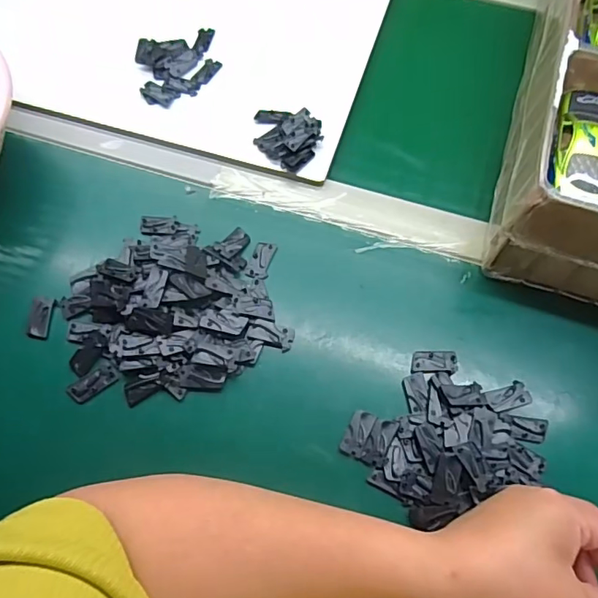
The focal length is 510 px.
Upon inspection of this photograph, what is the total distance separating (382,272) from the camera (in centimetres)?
42.3

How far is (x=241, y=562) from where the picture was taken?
0.889 ft

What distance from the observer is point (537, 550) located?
269 millimetres

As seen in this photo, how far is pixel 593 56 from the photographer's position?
0.407 m

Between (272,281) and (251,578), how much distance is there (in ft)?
0.726

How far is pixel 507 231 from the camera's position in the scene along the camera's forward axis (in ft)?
1.227

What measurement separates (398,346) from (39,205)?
13.01 inches

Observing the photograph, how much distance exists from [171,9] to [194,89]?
4.66 inches

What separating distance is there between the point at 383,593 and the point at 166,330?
0.226m

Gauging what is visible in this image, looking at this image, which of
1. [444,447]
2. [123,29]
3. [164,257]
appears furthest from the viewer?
[123,29]

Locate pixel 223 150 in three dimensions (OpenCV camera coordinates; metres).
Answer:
(-0.069, -0.136, 0.466)

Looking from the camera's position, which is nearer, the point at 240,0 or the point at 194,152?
the point at 194,152

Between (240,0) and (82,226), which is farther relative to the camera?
(240,0)

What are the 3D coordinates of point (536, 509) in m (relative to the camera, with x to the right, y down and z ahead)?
(0.133, 0.118, 0.287)

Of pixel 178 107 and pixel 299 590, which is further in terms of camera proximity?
pixel 178 107

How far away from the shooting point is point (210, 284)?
0.400 m

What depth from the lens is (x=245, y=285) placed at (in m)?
0.413

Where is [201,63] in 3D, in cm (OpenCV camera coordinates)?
(-9.6, -23.1, 50.2)

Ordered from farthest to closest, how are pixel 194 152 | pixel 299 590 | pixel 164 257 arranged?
pixel 194 152
pixel 164 257
pixel 299 590

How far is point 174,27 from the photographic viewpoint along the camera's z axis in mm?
524

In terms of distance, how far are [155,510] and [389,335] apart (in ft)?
0.695

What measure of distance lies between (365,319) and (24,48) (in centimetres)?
41.3

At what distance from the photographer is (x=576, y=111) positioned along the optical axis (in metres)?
0.392
